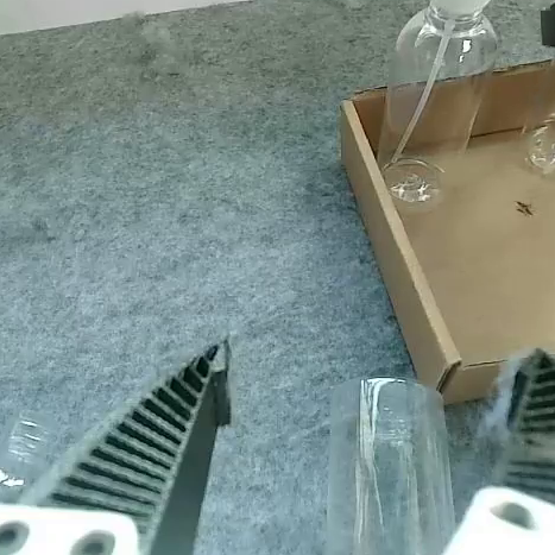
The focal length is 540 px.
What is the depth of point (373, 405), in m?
0.223
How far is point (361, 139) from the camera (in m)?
0.254
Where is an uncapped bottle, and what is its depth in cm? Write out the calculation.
Location: (389, 468)
Opposite edges: (328, 470), (449, 470)
Span in the image = 449 − 328 = 121 px
True span ≈ 4.6 cm
Distance = focal length × true span ÷ span in the image = 540 × 4.6 ÷ 121 = 20.5 cm
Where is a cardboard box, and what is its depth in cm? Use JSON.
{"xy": [398, 254], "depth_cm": 21.9}
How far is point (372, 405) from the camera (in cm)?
22.3
